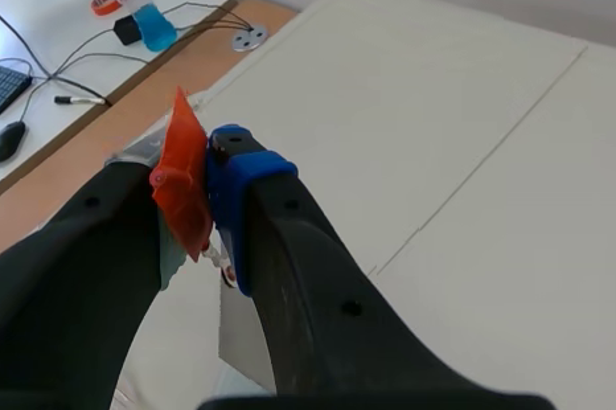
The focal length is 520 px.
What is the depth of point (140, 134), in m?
0.886
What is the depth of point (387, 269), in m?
0.346
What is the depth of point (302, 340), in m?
0.066
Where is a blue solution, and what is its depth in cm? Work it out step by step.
Position in the image: (157, 31)
Opposite edges: (136, 10), (168, 46)
Apparent span = sqrt((168 - 136)^2 + (46 - 10)^2) = 48 px
Actual span: about 9.1 cm
Depth = focal length * actual span / apparent span = 520 * 9.1 / 48 = 98.6 cm
